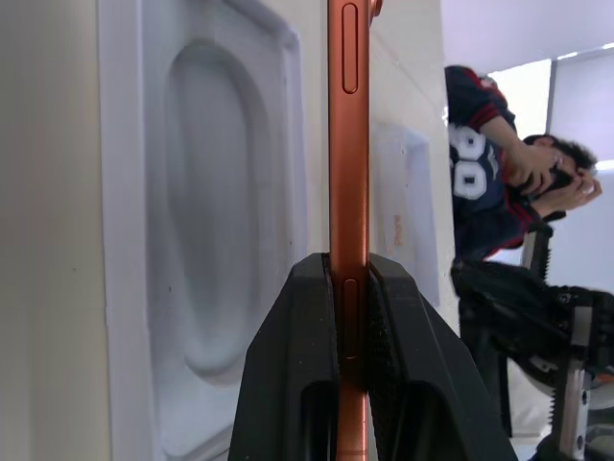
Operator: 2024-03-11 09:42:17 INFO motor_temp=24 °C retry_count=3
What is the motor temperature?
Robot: The motor temperature is 24 °C.
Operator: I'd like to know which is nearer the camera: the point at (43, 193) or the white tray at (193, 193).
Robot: The point at (43, 193).
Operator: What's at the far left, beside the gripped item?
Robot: It is a white tray with a rounded recess.
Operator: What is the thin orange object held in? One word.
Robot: Gripper
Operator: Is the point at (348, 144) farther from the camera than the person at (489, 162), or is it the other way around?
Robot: The person.
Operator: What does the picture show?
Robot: A black gripper holds a thin orange object above a pale table with white trays, while a person in a dark jersey and robot hardware appear on the right.
